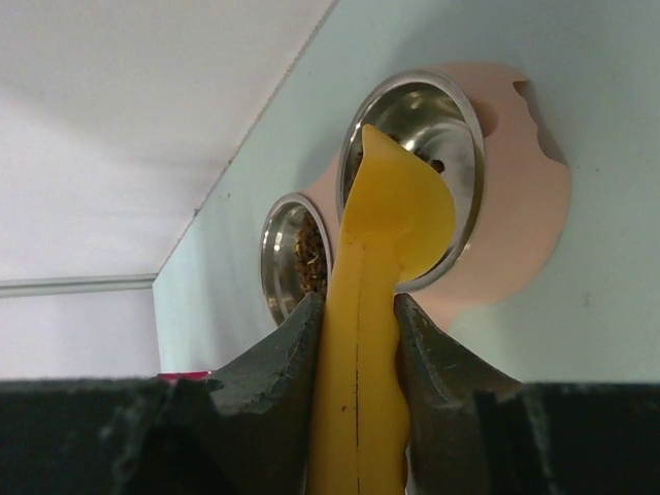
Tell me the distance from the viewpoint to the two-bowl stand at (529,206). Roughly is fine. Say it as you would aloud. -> Nine inches.
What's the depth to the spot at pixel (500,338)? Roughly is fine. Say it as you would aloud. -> Eleven inches.
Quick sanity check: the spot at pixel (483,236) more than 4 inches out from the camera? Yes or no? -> Yes.
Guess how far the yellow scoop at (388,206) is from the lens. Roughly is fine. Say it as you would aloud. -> Seven inches.
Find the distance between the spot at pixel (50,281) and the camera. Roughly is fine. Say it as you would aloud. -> Forty inches.
